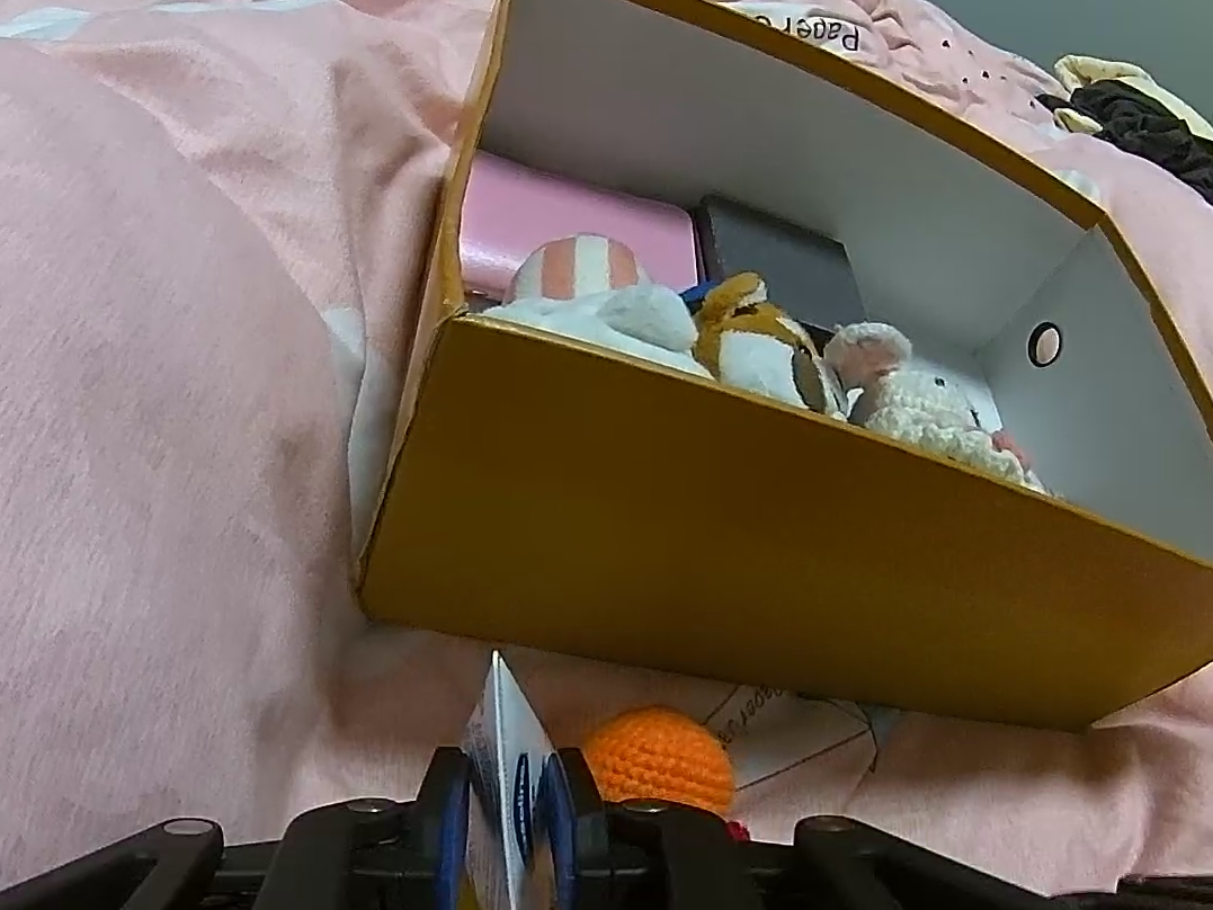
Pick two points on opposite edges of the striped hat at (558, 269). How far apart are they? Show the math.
Physical size ≈ 3.8 cm
Edges: (513, 278), (634, 255)
Size in pixels = √((634 - 513)² + (278 - 255)²) = 123 px
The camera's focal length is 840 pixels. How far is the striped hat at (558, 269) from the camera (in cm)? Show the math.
Distance from the camera = focal length · physical size / size in pixels = 840 · 3.8 / 123 = 26.0 cm
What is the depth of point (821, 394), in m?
0.243
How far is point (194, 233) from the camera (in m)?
0.177
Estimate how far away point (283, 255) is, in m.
0.222
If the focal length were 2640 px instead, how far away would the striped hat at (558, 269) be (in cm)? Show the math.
Distance from the camera = focal length · physical size / size in pixels = 2640 · 3.8 / 123 = 81.6 cm
